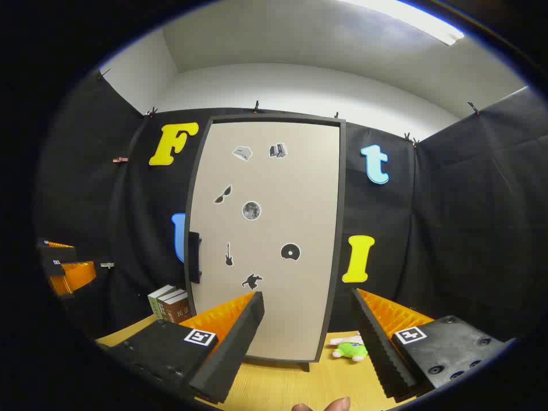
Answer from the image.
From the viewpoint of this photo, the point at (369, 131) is 93.8 cm away.
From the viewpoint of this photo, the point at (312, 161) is 41.9 cm away.
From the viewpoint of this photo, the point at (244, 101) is 105.5 cm away.
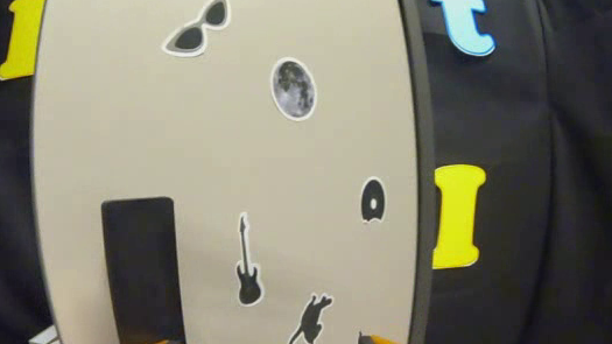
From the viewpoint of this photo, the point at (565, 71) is 89.6 cm away.
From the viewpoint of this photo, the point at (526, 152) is 97.9 cm away.
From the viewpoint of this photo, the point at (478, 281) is 98.0 cm away.
